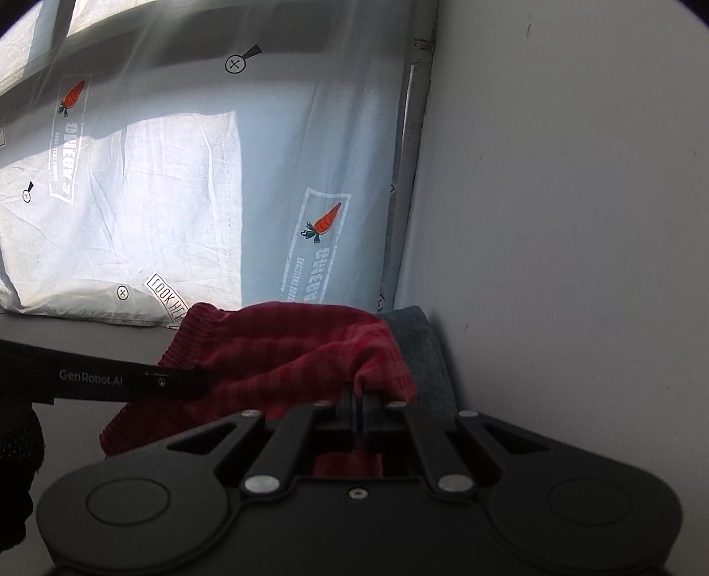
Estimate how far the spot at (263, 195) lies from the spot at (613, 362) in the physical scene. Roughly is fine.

The distance is about 44 cm.

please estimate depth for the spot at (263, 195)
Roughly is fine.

It's 43 cm away.

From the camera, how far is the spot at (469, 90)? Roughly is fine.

24 cm.

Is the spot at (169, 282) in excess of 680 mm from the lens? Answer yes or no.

No

